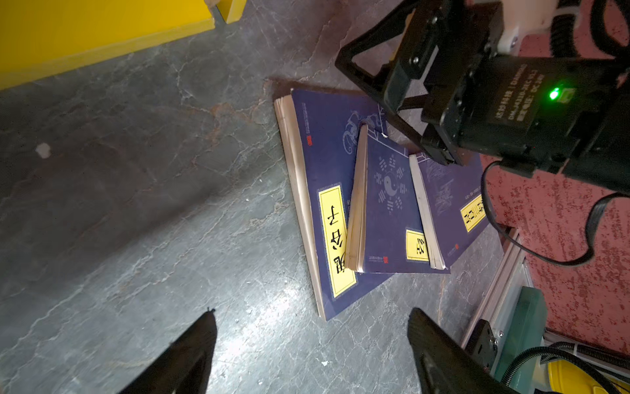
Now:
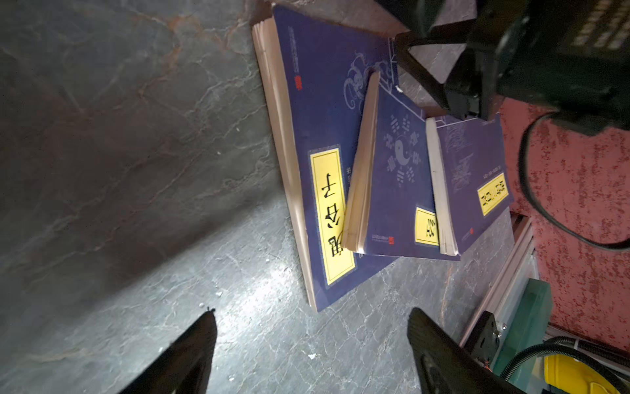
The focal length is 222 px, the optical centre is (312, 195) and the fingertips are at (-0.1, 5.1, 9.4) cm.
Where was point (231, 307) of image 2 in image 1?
[258, 322]
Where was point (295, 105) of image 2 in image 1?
[307, 156]
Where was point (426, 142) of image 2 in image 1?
[411, 174]
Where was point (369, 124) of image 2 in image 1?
[361, 167]
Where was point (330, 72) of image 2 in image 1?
[332, 129]
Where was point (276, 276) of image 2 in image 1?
[293, 295]
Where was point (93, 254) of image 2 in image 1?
[161, 284]
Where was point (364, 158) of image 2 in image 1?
[359, 193]
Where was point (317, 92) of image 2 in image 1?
[323, 145]
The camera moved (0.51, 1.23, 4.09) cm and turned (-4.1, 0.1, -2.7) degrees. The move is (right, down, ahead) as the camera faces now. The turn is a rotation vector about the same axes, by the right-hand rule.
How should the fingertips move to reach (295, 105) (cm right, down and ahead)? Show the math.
Match in image 1: (307, 156)
Lens distortion: small
Corrected for the turn = (307, 156) rotated by (4.1, -0.1, 2.7) degrees = (309, 139)
Shift in y = 139 - 105 = 34 px
Pixels from centre = 139 - 195 = -56 px
Depth = (focal length * move down - pixels from centre * move ahead) / shift = (222 * 1.23 - (-56) * 4.09) / 34 = (273.06 - (-229.04)) / 34 = 502.1 / 34 = 14.8 cm
Right of the camera ~ -1.2 cm
Down from the camera ~ -5.6 cm
Offset = (right, down, depth) - fingertips = (-1.2, -5.6, 14.8) - (-0.1, 5.1, 9.4) = (-1.1, -10.7, 5.4) cm
Would the fingertips close on that exact spot? no
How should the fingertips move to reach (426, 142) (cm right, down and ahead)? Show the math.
Match in image 1: (411, 174)
Lens distortion: small, but non-square pixels can throw off triangulation
Depth ~ 21.2 cm
Right of the camera ~ 10.9 cm
Down from the camera ~ -4.8 cm
Offset = (right, down, depth) - fingertips = (10.9, -4.8, 21.2) - (-0.1, 5.1, 9.4) = (11.0, -9.9, 11.8) cm
Would the fingertips close on that exact spot? no
